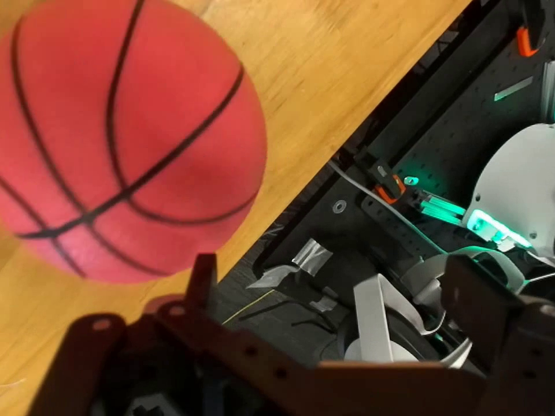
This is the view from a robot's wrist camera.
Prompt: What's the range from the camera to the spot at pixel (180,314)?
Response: approx. 11.1 centimetres

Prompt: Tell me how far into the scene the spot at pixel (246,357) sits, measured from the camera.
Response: approx. 8.9 centimetres

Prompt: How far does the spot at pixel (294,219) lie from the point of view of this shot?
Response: approx. 51.2 centimetres

